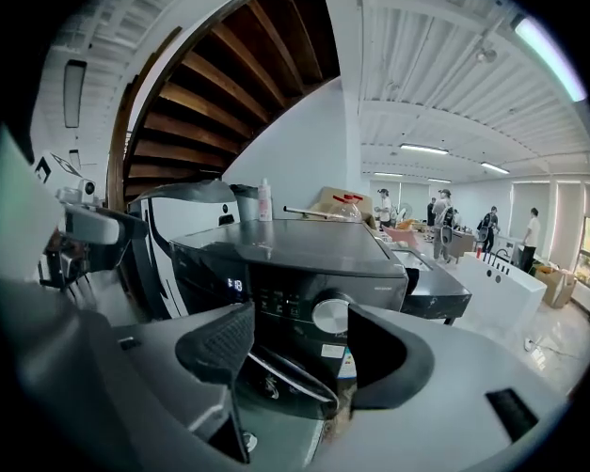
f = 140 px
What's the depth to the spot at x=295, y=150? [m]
I'd say 1.532 m.

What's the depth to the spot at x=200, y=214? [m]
I'd say 0.627 m.

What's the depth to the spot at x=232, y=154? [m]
I'd say 1.670 m.

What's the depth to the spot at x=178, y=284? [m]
I'd say 0.384 m.

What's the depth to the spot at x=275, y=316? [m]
I'd say 0.232 m.

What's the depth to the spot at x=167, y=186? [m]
I'd say 0.567 m.

